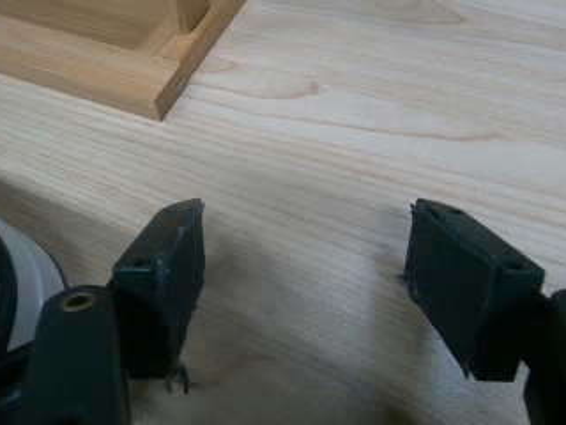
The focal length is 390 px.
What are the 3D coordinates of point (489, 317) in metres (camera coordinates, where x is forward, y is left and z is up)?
(0.067, -0.035, -0.018)

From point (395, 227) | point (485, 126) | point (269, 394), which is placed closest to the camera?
point (269, 394)

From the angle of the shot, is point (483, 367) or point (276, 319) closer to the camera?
point (483, 367)

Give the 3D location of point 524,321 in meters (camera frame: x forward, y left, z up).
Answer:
(0.067, -0.041, -0.019)

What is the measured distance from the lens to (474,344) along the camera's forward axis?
0.07 meters

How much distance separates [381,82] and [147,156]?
0.297ft

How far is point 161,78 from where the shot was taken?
0.13 metres

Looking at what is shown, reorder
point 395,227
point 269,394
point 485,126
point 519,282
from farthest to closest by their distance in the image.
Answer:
1. point 485,126
2. point 395,227
3. point 269,394
4. point 519,282

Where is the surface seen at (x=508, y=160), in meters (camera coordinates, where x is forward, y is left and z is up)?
(0.130, -0.075, 0.017)

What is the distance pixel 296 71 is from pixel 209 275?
8.7 cm

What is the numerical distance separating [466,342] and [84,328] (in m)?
0.07

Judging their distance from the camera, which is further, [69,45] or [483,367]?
[69,45]

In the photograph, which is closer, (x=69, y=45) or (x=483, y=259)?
(x=483, y=259)

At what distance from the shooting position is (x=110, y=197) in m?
0.12

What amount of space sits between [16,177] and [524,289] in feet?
0.47

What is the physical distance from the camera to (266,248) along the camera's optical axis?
0.11 metres

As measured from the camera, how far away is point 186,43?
0.466ft

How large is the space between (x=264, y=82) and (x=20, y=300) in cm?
10.8

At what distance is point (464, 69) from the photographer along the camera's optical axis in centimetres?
15.2

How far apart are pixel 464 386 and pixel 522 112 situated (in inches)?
3.96

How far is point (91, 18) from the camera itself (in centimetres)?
15.5

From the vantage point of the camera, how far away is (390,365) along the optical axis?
0.10 m

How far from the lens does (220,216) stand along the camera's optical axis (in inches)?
4.62
